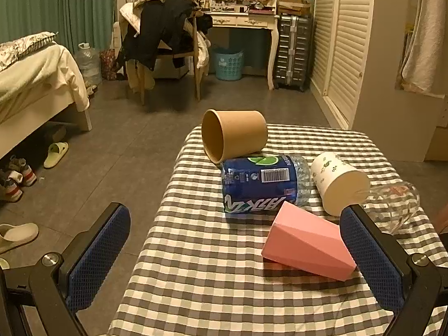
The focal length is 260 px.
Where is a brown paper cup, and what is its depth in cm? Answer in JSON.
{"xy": [231, 134], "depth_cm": 38.5}
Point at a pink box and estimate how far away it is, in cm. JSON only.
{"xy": [302, 241], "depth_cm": 21.8}
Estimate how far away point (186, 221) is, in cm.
30.1
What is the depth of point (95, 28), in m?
2.734
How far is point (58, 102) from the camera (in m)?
1.173
